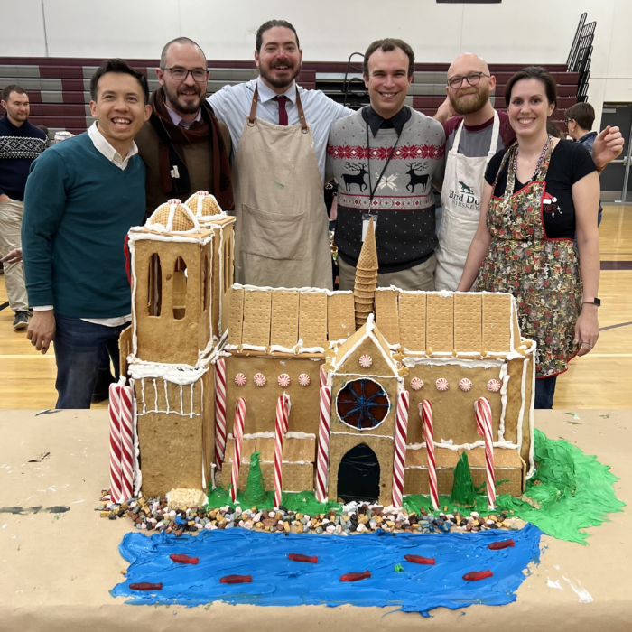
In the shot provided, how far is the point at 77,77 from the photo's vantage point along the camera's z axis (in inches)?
422

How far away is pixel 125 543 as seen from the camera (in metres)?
1.66

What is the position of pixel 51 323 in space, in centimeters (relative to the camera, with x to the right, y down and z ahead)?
(-106, 3, 231)

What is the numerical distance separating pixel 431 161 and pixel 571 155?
0.70 meters

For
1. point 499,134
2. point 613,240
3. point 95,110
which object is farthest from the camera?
point 613,240

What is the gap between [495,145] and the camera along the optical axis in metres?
2.72

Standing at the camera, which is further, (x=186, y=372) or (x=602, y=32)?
(x=602, y=32)

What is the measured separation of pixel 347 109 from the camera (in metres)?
3.13

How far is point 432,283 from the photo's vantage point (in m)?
2.99

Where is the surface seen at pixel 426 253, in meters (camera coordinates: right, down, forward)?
(0.55, -0.31, 2.86)

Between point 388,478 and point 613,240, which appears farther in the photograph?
point 613,240

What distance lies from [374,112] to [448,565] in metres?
2.05

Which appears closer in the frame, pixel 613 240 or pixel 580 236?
pixel 580 236

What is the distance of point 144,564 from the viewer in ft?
5.19

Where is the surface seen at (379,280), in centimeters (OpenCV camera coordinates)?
(32, -18, 287)

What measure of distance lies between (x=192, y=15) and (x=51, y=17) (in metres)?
2.55

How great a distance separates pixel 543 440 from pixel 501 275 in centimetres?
68

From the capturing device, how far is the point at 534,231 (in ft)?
7.63

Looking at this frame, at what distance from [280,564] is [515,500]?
80cm

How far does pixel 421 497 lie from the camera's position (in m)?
1.90

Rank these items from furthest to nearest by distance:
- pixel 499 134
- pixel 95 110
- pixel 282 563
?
pixel 499 134 > pixel 95 110 > pixel 282 563

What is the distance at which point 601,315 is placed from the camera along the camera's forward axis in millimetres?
5996

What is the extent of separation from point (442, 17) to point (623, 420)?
1070 centimetres
